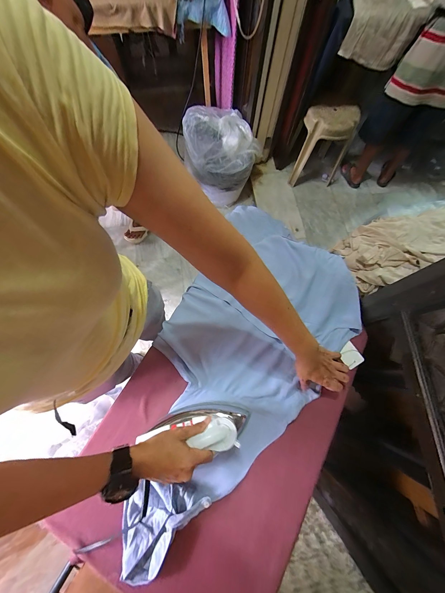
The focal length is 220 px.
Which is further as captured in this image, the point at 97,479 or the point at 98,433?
the point at 98,433

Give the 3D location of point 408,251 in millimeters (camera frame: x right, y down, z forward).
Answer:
(699, -167, 834)

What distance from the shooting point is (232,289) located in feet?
1.17

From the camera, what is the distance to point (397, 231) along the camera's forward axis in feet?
2.79

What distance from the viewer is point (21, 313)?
0.20m

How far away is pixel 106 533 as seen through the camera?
1.425 feet

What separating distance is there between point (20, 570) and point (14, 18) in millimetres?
1084

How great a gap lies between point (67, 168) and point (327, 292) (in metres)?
0.58

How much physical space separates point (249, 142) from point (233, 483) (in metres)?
1.69

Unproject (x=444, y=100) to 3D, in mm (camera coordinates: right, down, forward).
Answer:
(1166, -1029, 1167)

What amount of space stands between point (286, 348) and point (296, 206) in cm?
132.3

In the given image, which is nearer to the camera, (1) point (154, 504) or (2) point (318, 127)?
(1) point (154, 504)

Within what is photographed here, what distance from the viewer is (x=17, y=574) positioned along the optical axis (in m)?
0.58

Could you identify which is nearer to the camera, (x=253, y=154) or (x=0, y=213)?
(x=0, y=213)

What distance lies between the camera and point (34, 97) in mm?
150

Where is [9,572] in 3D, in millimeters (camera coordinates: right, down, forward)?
(-562, 727, 586)

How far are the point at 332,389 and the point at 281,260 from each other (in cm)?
35.1

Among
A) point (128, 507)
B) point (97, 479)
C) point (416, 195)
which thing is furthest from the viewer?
point (416, 195)

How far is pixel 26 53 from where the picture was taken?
14.2 cm

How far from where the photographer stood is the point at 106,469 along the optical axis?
1.056ft

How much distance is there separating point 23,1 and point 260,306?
1.187 ft

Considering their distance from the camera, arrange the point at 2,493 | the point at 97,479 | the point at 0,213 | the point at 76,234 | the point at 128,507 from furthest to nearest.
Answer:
the point at 128,507
the point at 97,479
the point at 2,493
the point at 76,234
the point at 0,213

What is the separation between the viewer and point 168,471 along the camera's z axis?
351mm
